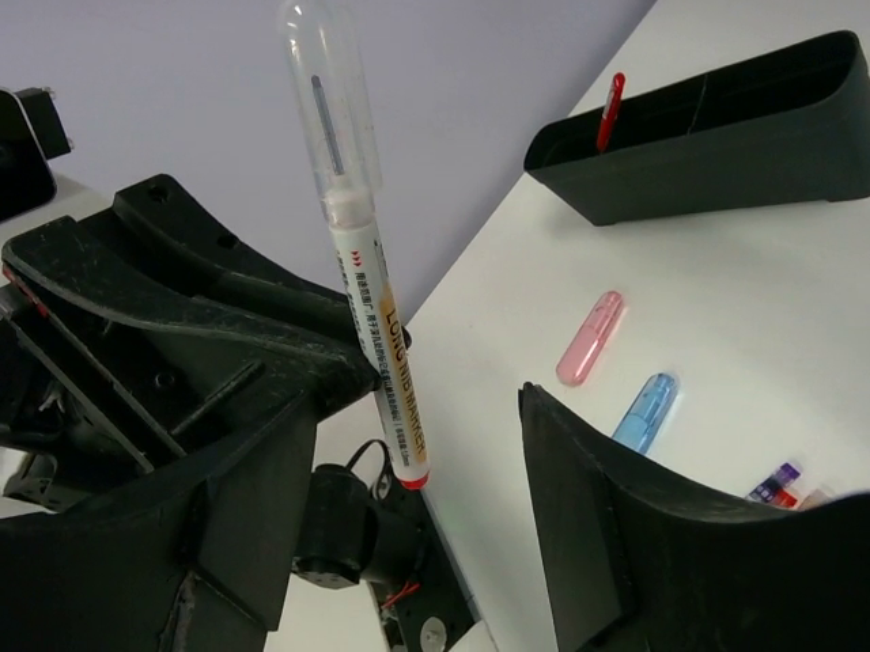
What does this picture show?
A robot's black gripper is over a white table with small capsule-shaped objects and a dark container on it, while another black gripper holds up a marker with a clear cap.
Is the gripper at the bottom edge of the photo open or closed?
It is open.
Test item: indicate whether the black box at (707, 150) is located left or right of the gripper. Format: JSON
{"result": "right"}
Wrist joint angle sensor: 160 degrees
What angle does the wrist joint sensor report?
It reports 160 degrees.
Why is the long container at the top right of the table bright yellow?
It isn't yellow; it is a dark, nearly black colour.
